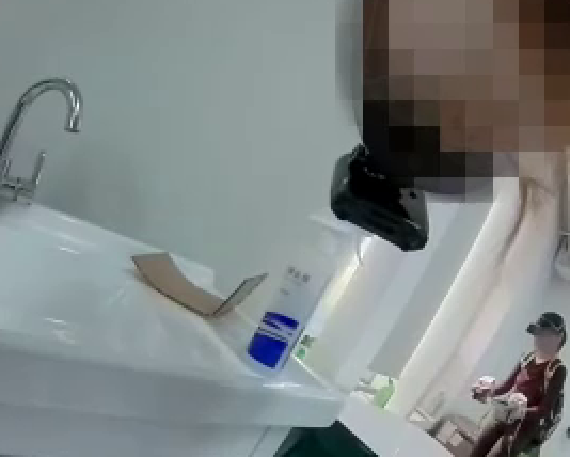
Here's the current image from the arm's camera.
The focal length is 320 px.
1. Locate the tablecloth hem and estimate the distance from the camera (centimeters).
I can't see the tablecloth hem here.
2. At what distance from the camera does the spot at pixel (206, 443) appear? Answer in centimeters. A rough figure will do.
32cm.
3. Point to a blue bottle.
(280, 323)
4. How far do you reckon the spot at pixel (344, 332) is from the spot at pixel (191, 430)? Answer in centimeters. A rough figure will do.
119cm.
